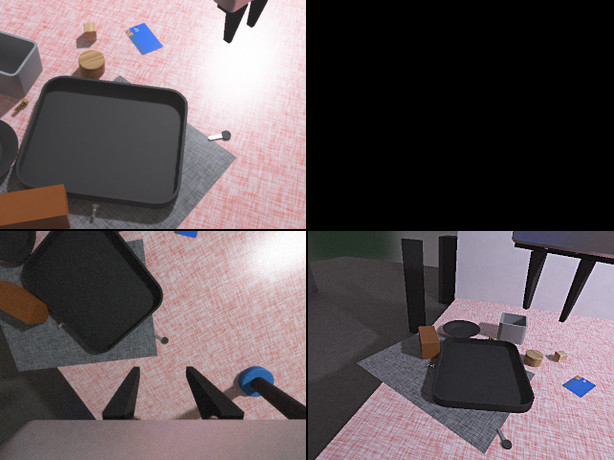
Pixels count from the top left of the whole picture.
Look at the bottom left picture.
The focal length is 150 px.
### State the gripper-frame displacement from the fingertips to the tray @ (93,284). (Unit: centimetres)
Left by 16.5 cm / up by 12.0 cm / forward by 26.7 cm.

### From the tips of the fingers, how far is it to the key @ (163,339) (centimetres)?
26.4 cm.

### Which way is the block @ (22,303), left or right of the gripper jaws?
Left.

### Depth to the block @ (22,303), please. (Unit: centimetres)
34.0 cm.

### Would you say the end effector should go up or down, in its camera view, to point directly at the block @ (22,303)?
Up.

